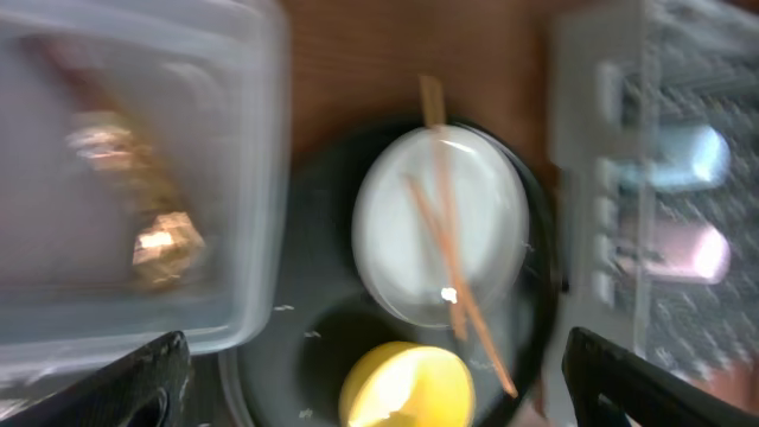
Query: Distance the end effector must still advance to draw even with the pale round plate at (399, 260)? Report lengths in inches. Format: JSON
Result: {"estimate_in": 9.1}
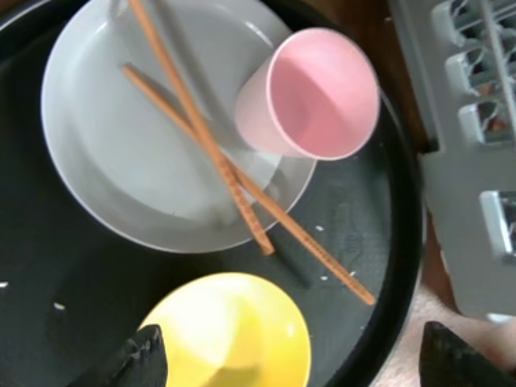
Query: Distance the end effector must still advance to draw even with the yellow bowl at (230, 320)? Report lengths in inches. Format: JSON
Result: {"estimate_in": 6.9}
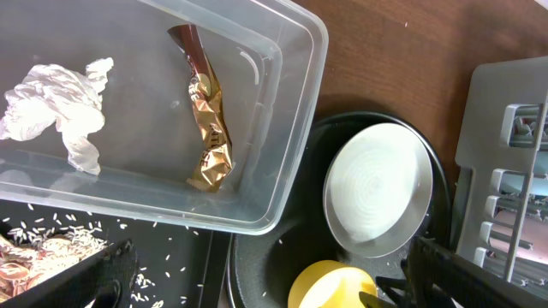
Query: Distance the end effector must still advance to draw even with the white tissue at (56, 97)? Report lengths in inches. Format: JSON
Result: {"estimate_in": 5.4}
